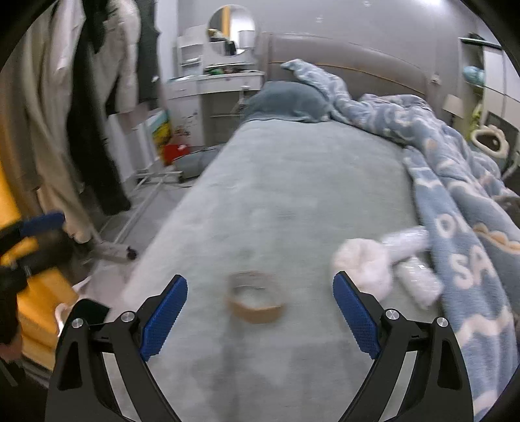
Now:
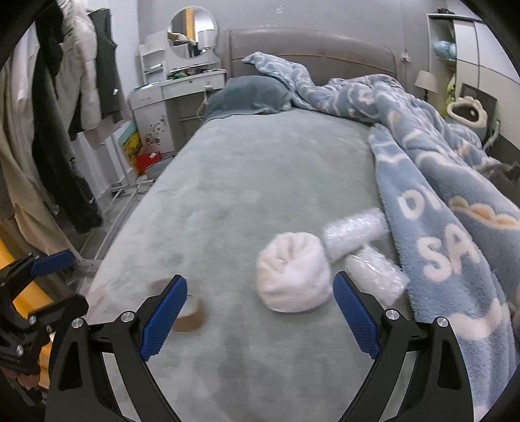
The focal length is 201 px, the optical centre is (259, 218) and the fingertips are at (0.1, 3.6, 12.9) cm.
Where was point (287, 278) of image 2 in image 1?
[364, 276]
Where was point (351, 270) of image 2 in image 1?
[400, 274]
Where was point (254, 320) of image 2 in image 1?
[327, 313]
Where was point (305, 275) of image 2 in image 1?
[378, 274]
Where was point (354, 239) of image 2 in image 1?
[406, 249]
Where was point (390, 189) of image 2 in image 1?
[428, 211]
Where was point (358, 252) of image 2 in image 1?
[408, 260]
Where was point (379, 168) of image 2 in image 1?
[418, 191]
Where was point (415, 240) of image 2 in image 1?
[447, 255]
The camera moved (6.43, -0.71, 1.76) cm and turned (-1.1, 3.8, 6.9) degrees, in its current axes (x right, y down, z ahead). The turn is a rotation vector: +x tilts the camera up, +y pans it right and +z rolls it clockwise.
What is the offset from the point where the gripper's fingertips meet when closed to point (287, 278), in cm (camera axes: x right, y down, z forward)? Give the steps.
Match in image 1: (364, 276)
Lens distortion: too large to triangulate
Estimated depth ≈ 13.6 cm
Right of the camera = (x − centre x) × depth ÷ focal length = (287 − 259) × 13.6 ÷ 201 = 1.9 cm
Down from the camera = (y − centre y) × depth ÷ focal length = (278 − 218) × 13.6 ÷ 201 = 4.1 cm
From the fingertips = (right, down, depth) − fingertips = (1.9, 4.1, 13.6) − (0.1, 3.6, 12.9) = (1.8, 0.5, 0.7) cm
Between the fingers? maybe
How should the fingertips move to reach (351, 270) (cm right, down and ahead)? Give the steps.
Match in image 1: (400, 274)
Lens distortion: too large to triangulate
Estimated depth ≈ 16.6 cm
Right of the camera ≈ 8.4 cm
Down from the camera ≈ 4.8 cm
From the fingertips = (right, down, depth) − fingertips = (8.4, 4.8, 16.6) − (0.1, 3.6, 12.9) = (8.3, 1.2, 3.7) cm
Between the fingers? no
